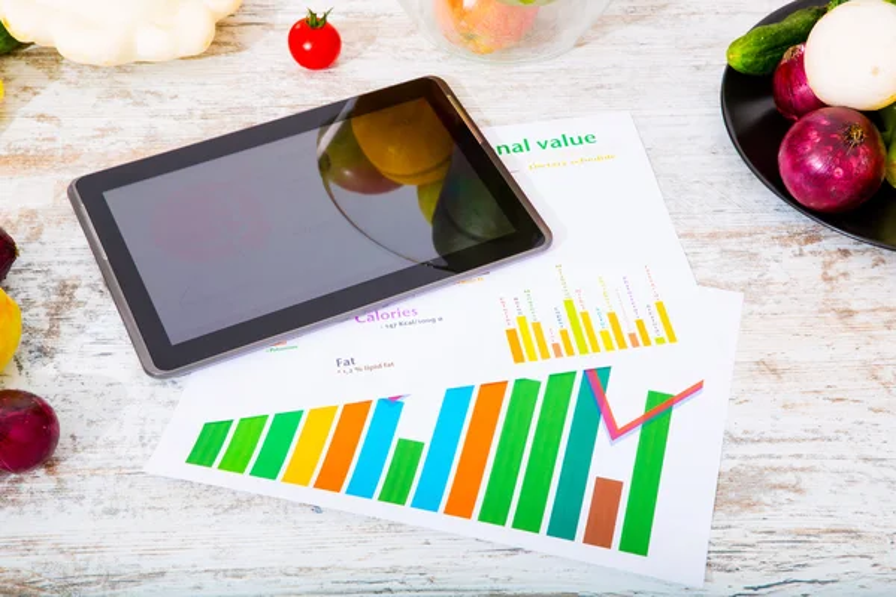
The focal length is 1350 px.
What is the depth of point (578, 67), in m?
0.92
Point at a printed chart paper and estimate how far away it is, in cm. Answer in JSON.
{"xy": [501, 451], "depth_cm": 74.0}
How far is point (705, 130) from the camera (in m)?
0.89
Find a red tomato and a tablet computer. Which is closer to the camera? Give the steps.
Red tomato: at (315, 42), depth ≈ 88.7 cm
Tablet computer: at (302, 221), depth ≈ 80.6 cm
Depths: 80.6 < 88.7
Closer to the camera: tablet computer
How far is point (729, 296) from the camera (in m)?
0.81
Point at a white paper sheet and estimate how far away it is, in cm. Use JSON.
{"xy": [487, 347], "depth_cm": 77.9}
